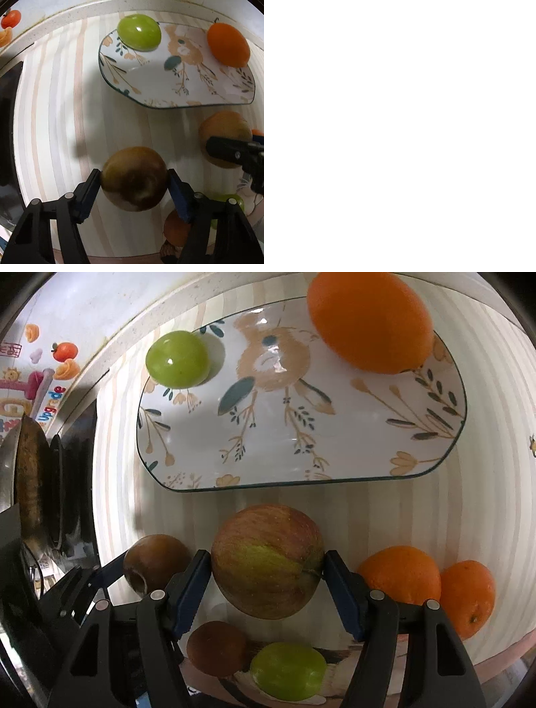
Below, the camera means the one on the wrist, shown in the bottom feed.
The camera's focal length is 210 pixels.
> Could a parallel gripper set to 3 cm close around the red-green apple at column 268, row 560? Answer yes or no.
No
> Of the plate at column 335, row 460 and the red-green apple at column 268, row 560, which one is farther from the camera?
The plate
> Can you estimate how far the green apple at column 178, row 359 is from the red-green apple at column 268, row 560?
15.1 cm
